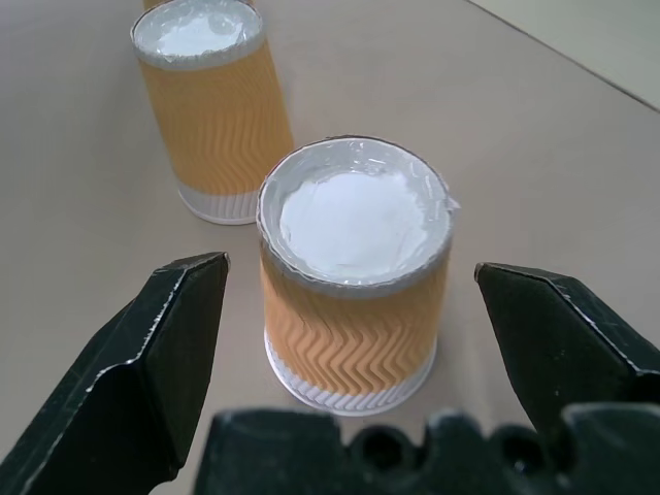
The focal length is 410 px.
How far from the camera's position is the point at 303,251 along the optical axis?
0.324 feet

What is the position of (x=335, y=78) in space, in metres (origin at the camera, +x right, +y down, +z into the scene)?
(0.005, -0.110, 0.271)

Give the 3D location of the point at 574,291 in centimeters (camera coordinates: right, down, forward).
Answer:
(4.4, 0.8, 7.2)

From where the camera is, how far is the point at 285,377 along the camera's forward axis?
0.149 meters

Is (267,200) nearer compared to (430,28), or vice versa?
(267,200)

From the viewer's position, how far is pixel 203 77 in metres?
0.152

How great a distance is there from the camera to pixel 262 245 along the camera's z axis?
4.12 inches

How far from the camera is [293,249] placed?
9.9 centimetres

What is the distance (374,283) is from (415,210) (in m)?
0.024

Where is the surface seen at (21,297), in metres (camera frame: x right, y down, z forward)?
(-0.136, 0.023, 0.181)

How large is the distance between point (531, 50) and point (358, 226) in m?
0.258

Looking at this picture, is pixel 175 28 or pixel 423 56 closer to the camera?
pixel 175 28

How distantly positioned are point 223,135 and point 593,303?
0.145 m

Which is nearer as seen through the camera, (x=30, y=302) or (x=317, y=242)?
(x=317, y=242)

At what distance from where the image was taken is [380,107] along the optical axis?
9.89 inches

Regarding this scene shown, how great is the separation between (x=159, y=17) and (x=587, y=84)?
0.248 metres

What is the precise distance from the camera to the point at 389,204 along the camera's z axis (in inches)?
4.20

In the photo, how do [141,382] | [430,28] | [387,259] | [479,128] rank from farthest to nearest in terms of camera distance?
[430,28]
[479,128]
[387,259]
[141,382]

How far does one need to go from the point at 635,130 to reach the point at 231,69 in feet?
0.727

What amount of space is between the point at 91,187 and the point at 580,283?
9.02 inches

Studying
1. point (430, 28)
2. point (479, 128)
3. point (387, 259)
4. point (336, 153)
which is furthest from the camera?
point (430, 28)

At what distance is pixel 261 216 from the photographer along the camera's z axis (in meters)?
0.105

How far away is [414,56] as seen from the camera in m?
0.284
